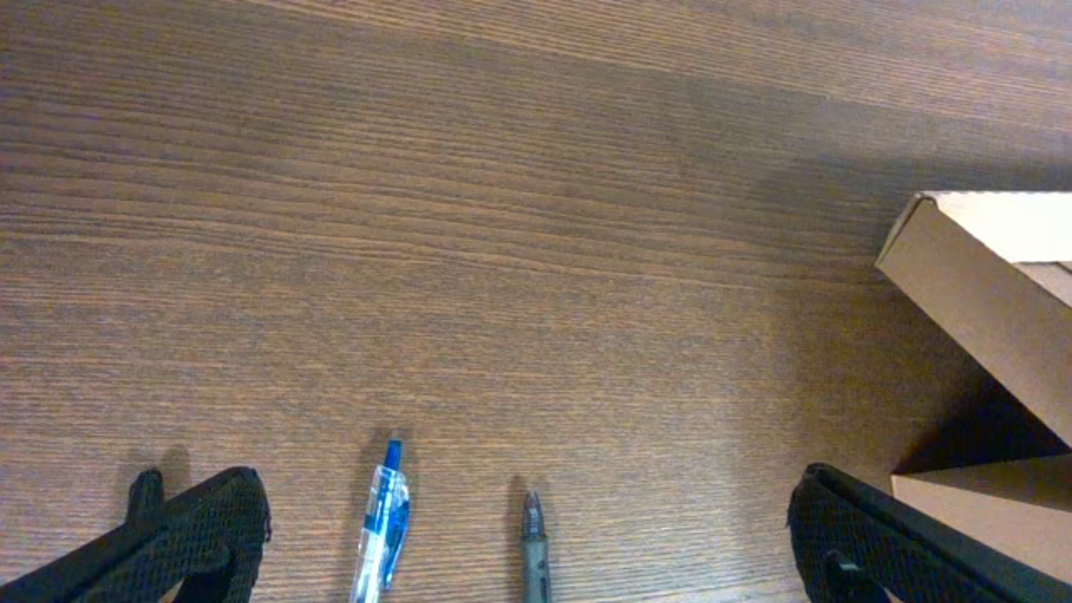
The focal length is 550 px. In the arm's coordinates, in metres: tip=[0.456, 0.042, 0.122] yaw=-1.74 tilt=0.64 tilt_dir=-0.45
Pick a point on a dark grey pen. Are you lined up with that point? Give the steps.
Dark grey pen: at (533, 536)
Going straight down, the gripper lands at: (471, 432)
Error right in the image ~ 0.025 m
Error up in the image ~ -0.041 m
Image right, in the arm's axes = (cos(yaw), sin(yaw)) = (cos(-1.74), sin(-1.74)) = (-0.168, -0.986)
Image up, in the arm's axes = (-sin(yaw), cos(yaw)) = (0.986, -0.168)
Move = error right * image right + error up * image up = 0.025 * (-0.168, -0.986) + (-0.041) * (0.986, -0.168) = (-0.045, -0.018) m
Target = tip + move = (0.456, 0.042) + (-0.045, -0.018) = (0.411, 0.024) m
Distance to move = sqrt((-0.045)**2 + (-0.018)**2) = 0.048 m
Lined up (within 0.02 m)? 0.048 >= 0.02, so no
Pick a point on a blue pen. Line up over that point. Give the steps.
Blue pen: at (386, 528)
Going straight down, the gripper lands at: (471, 432)
Error right in the image ~ -0.033 m
Error up in the image ~ -0.035 m
Image right, in the arm's axes = (cos(yaw), sin(yaw)) = (cos(-1.74), sin(-1.74)) = (-0.168, -0.986)
Image up, in the arm's axes = (-sin(yaw), cos(yaw)) = (0.986, -0.168)
Move = error right * image right + error up * image up = -0.033 * (-0.168, -0.986) + (-0.035) * (0.986, -0.168) = (-0.029, 0.038) m
Target = tip + move = (0.456, 0.042) + (-0.029, 0.038) = (0.427, 0.080) m
Distance to move = sqrt((-0.029)**2 + 0.038**2) = 0.048 m
Lined up before moving (within 0.02 m)? 0.048 >= 0.02, so no
